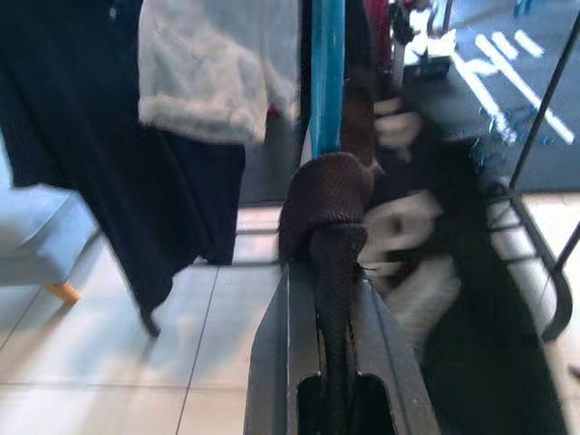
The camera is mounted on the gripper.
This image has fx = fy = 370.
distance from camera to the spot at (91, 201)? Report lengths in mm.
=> 605 mm.
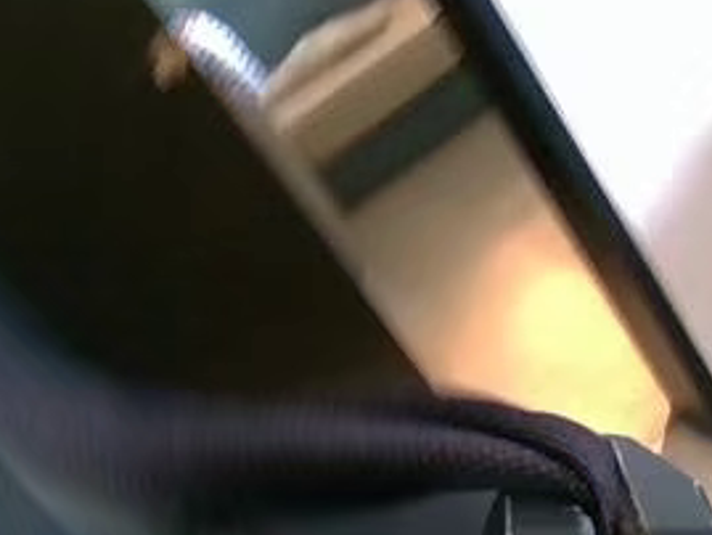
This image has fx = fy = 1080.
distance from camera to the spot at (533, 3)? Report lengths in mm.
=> 1176 mm.
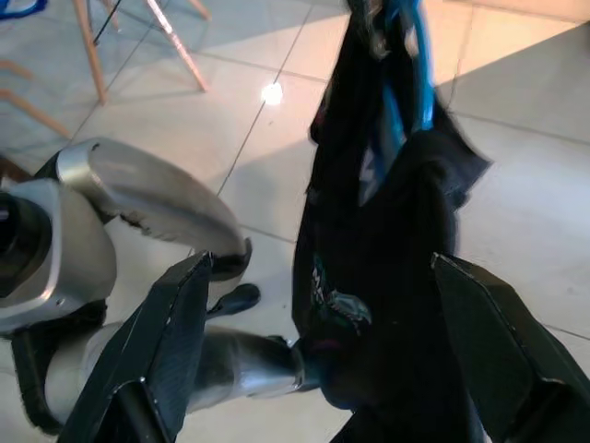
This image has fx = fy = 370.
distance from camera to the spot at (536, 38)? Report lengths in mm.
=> 1100 mm.
